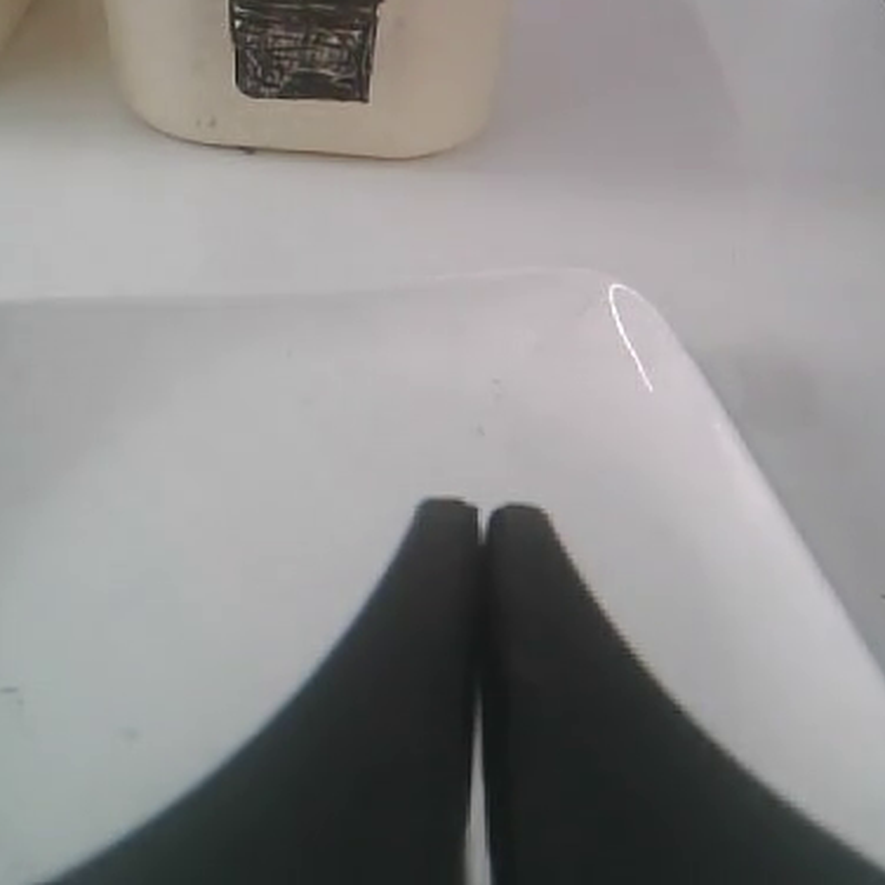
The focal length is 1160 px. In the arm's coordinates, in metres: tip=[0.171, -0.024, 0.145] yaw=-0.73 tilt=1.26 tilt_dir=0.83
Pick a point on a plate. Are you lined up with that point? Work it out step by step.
Plate: pixel (203, 509)
Spot straight below the gripper: below the picture
Error right in the picture ≈ -0.068 m
Error up in the picture ≈ 0.148 m
Picture right, in the arm's axes = (cos(yaw), sin(yaw)) = (cos(-0.73), sin(-0.73)) = (0.745, -0.667)
Picture up, in the arm's axes = (-sin(yaw), cos(yaw)) = (0.667, 0.745)
Move = error right * picture right + error up * picture up = -0.068 * (0.745, -0.667) + 0.148 * (0.667, 0.745) = (0.048, 0.156) m
Goal = tip + move = (0.171, -0.024) + (0.048, 0.156) = (0.219, 0.132) m
Length of the move = sqrt(0.048^2 + 0.156^2) = 0.163 m
Lined up (within 0.02 m)? 0.163 >= 0.02, so no
